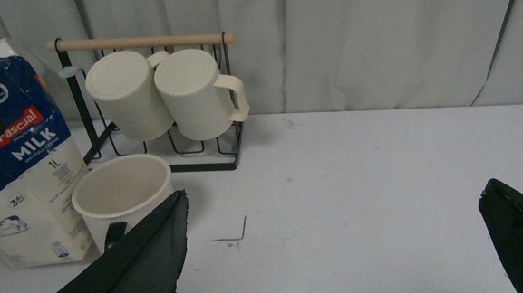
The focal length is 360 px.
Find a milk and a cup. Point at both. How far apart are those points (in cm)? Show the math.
Milk: at (33, 180), depth ≈ 31.5 cm
Cup: at (121, 184), depth ≈ 40.5 cm
Difference in the image plane ≈ 4.3 cm
Depth difference = 40.5 - 31.5 = 9.0 cm
Distance = sqrt(difference in the image plane^2 + depth difference^2) = sqrt(4.3^2 + 9.0^2) = 10.0 cm
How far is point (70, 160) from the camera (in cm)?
35.0
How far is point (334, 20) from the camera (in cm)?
52.2
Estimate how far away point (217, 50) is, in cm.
49.8
